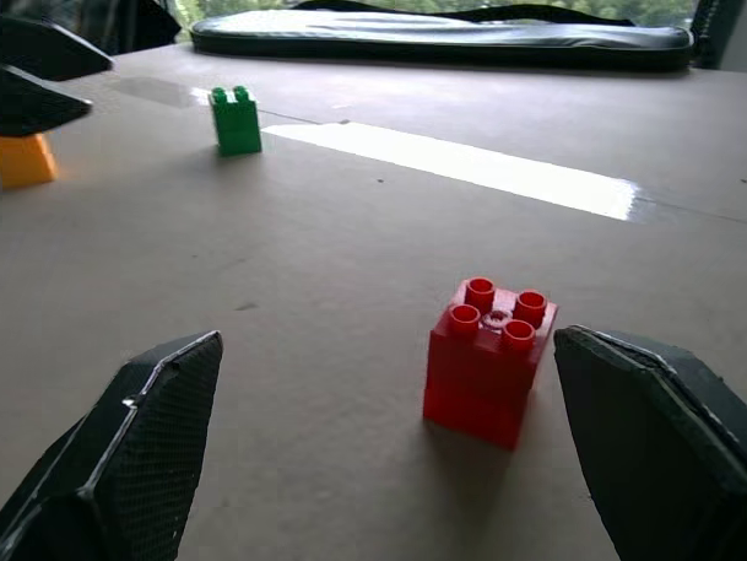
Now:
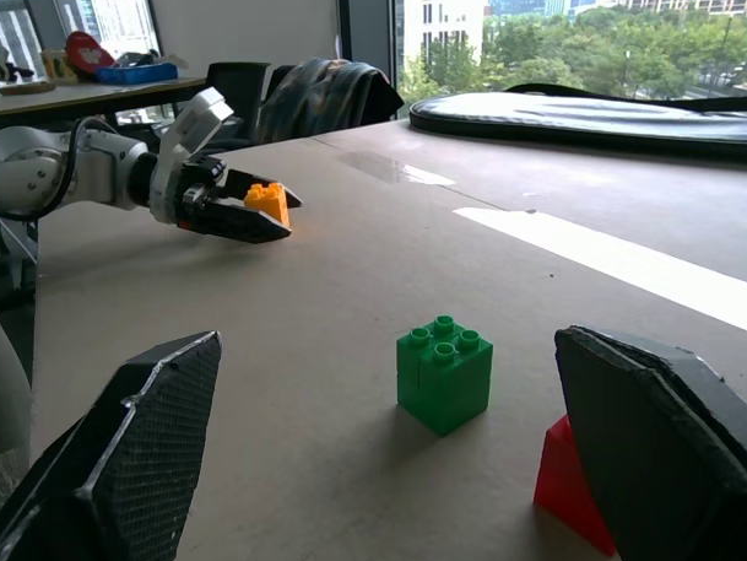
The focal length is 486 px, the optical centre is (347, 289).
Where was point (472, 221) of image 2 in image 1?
[285, 138]
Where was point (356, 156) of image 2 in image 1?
[134, 83]
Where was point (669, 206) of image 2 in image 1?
[469, 106]
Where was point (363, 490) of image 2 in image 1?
[222, 465]
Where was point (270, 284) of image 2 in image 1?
[43, 239]
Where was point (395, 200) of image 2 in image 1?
[192, 125]
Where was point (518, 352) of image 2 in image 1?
[366, 263]
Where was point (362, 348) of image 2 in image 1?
[184, 293]
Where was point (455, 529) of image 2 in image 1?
[346, 477]
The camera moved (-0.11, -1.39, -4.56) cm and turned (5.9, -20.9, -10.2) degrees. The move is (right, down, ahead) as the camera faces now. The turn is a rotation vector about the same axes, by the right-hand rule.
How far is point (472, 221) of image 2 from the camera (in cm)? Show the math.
Same point in image 1: (285, 138)
Lens distortion: small
Corrected for the turn = (285, 138) rotated by (-5.9, 20.9, 10.2) degrees = (487, 195)
Disparity in y = 195 - 221 = -26 px
Pixels from centre = 195 - 289 = -94 px
Depth = (focal length · move down - pixels from centre · move ahead) / disparity = (486 · (-1.39) - (-94) · (-4.56)) / (-26) = (-675.54 - 428.64) / (-26) = -1104.18 / (-26) = 42.5 cm
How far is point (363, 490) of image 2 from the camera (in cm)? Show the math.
Same point in image 1: (222, 465)
Lens distortion: small
Corrected for the turn = (222, 465) rotated by (-5.9, 20.9, 10.2) degrees = (366, 507)
Disparity in y = 507 - 490 = 17 px
Pixels from centre = 507 - 289 = 218 px
Depth = (focal length · move down - pixels from centre · move ahead) / disparity = (486 · (-1.39) - 218 · (-4.56)) / 17 = (-675.54 - (-994.08)) / 17 = 318.54 / 17 = 18.7 cm
